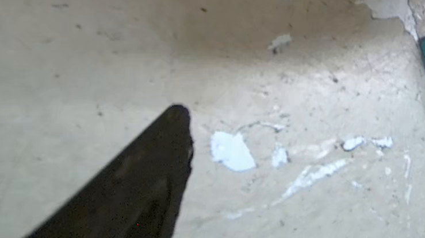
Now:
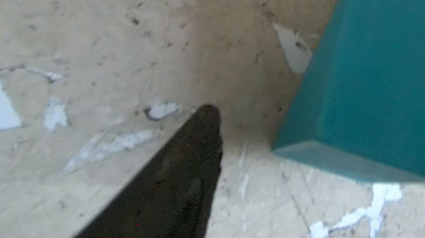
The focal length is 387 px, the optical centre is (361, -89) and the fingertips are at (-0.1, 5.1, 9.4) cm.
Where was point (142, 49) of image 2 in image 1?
[339, 99]
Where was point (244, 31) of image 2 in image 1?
[408, 78]
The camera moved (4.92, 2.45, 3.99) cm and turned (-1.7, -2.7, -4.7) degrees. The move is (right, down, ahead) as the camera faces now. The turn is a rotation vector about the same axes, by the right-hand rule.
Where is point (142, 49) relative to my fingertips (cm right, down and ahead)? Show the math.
Same point in image 1: (339, 99)
Lens distortion: small
With the camera's turn undone = (339, 99) rotated by (1.7, 2.7, 4.7) degrees = (343, 83)
Disparity in x = 343 - 142 = 201 px
Pixels from centre = 343 - 361 = -18 px
Depth = (focal length * move right - pixels from centre * move ahead) / disparity = (387 * 4.92 - (-18) * 3.99) / 201 = (1904.04 - (-71.82)) / 201 = 1975.86 / 201 = 9.8 cm
Right of the camera ≈ -5.5 cm
Down from the camera ≈ 3.3 cm
From the fingertips = (right, down, depth) - fingertips = (-5.5, 3.3, 9.8) - (-0.1, 5.1, 9.4) = (-5.4, -1.8, 0.4) cm
Would closing now pinch that exact spot? no
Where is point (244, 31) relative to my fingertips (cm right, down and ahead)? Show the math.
Same point in image 1: (408, 78)
Lens distortion: small
With the camera's turn undone = (408, 78) rotated by (1.7, 2.7, 4.7) degrees = (413, 70)
Disparity in x = 413 - 244 = 169 px
Pixels from centre = 413 - 361 = 52 px
Depth = (focal length * move right - pixels from centre * move ahead) / disparity = (387 * 4.92 - 52 * 3.99) / 169 = (1904.04 - 207.48) / 169 = 1696.56 / 169 = 10.0 cm
Right of the camera ≈ -3.0 cm
Down from the camera ≈ 2.9 cm
From the fingertips = (right, down, depth) - fingertips = (-3.0, 2.9, 10.0) - (-0.1, 5.1, 9.4) = (-2.9, -2.2, 0.6) cm
Would closing now pinch that exact spot? no
